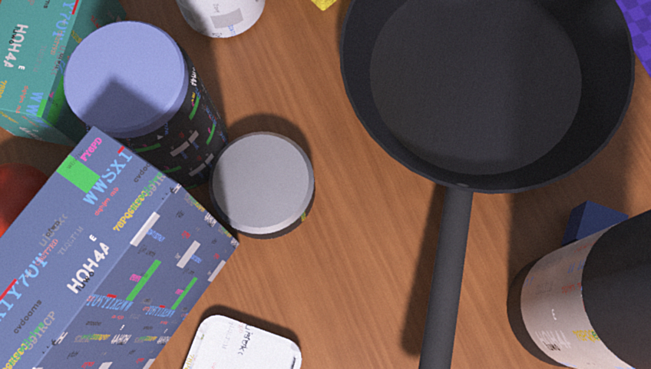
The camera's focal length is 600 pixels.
Would you say the jar seen at (x=147, y=99) sits under 600 mm away from the camera? Write 1 for yes and 0 for no.
1
Calculate the distance from the jar seen at (x=147, y=99) to the can seen at (x=262, y=185). I need it in mm.
roughly 128 mm
Depth reading at the can seen at (x=262, y=185) in mm?
roughly 473 mm
Give the 3D distance separating the spot at pixel (x=244, y=103) and the spot at pixel (x=281, y=58). I need it in mm.
roughly 54 mm
I need to know which of the spot at pixel (x=639, y=51) and the spot at pixel (x=379, y=74) is farther from the camera.
the spot at pixel (x=639, y=51)
Judge whether the spot at pixel (x=545, y=224) lies more than 1000 mm away from the camera. Write 1 for yes and 0 for no.
0
